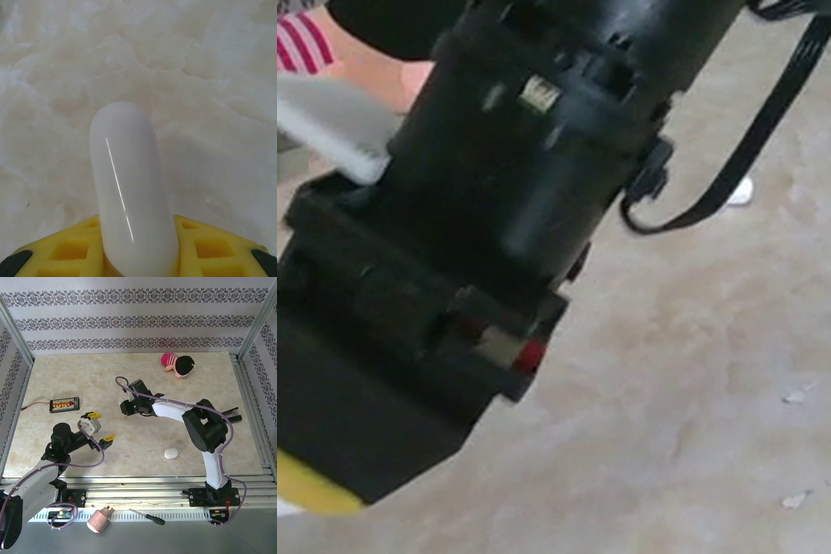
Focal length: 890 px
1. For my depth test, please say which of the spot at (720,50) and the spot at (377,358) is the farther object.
spot at (720,50)
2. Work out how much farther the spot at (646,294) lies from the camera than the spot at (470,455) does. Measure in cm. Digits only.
7.0
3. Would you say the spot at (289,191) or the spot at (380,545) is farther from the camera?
spot at (289,191)
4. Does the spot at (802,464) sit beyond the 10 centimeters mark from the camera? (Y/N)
Y
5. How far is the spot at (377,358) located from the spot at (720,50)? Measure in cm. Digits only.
47.0
